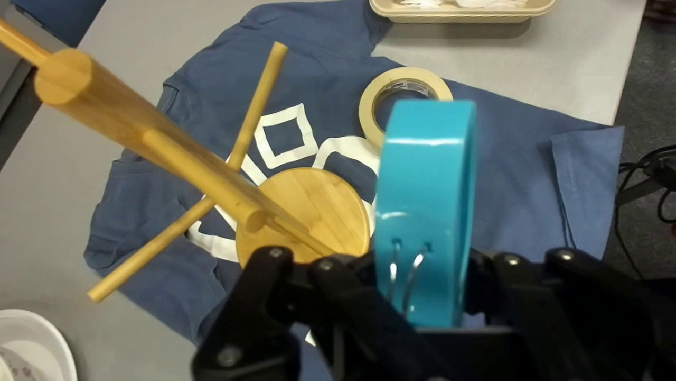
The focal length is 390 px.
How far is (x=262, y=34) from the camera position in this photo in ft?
1.791

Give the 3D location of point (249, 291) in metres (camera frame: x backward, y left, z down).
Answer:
(-0.108, 0.025, 0.028)

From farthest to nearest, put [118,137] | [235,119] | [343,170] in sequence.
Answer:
1. [235,119]
2. [343,170]
3. [118,137]

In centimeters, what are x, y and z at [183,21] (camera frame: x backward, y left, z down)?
(-58.1, 23.3, -25.4)

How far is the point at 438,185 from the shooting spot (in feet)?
0.402

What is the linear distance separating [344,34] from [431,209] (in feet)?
1.496

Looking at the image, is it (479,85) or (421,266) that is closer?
(421,266)

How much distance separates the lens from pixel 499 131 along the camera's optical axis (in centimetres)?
46.0

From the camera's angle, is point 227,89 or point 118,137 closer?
point 118,137

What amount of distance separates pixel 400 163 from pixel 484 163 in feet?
1.178

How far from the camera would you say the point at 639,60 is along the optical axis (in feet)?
4.043

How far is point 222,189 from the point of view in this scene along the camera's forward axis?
0.128 m

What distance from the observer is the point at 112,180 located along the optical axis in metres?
0.522

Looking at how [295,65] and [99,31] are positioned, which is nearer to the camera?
[295,65]

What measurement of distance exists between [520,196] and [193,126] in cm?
42.1

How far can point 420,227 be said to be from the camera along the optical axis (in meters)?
0.124

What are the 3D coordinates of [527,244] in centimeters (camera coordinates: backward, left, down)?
(-42.2, -20.5, 5.8)

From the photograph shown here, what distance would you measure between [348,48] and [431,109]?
1.359ft

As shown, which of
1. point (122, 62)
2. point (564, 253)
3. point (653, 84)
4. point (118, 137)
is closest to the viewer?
point (564, 253)

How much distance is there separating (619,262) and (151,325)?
3.813 feet

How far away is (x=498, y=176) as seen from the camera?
0.445 m

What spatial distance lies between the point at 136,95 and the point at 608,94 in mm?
504

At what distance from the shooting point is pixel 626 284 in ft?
0.367
